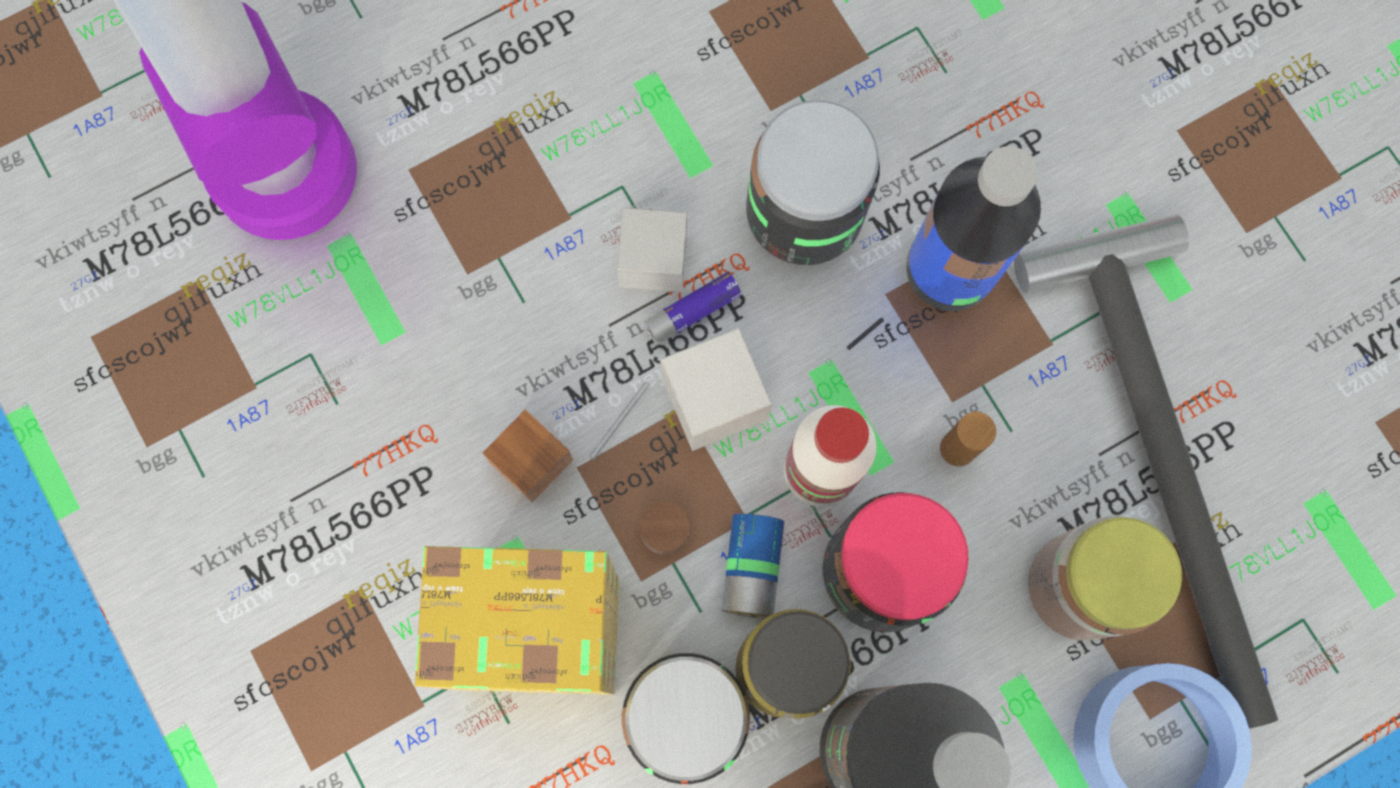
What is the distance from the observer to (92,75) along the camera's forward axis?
39.52 inches

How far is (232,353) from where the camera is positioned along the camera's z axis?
965 mm

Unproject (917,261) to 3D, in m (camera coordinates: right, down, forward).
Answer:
(0.139, -0.085, 0.943)

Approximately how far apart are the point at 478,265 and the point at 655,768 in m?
0.361

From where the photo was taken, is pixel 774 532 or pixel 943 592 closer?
pixel 943 592

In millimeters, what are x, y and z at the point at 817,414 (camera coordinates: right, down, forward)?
(69, 12, 861)

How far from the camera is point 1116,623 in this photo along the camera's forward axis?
2.741 ft

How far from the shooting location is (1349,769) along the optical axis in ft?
6.010

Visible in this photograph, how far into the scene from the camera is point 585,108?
1004 millimetres

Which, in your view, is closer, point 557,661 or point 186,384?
point 557,661

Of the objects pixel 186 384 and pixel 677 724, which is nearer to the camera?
pixel 677 724

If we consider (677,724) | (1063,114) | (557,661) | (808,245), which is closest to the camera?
(557,661)

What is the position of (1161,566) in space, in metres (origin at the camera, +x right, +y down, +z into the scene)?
(0.264, 0.099, 0.842)

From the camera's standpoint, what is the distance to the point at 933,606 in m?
0.836

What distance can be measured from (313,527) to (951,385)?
0.422 metres

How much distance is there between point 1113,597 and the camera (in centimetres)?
83.8

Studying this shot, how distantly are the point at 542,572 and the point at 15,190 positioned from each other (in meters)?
0.491

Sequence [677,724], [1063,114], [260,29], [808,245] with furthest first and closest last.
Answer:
[1063,114] > [808,245] > [260,29] > [677,724]

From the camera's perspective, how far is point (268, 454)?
0.951 m

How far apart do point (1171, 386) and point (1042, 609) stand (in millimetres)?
178

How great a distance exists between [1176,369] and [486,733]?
50.4 centimetres

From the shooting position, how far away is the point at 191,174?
99.0 cm

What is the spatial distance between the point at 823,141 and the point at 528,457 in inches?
10.44
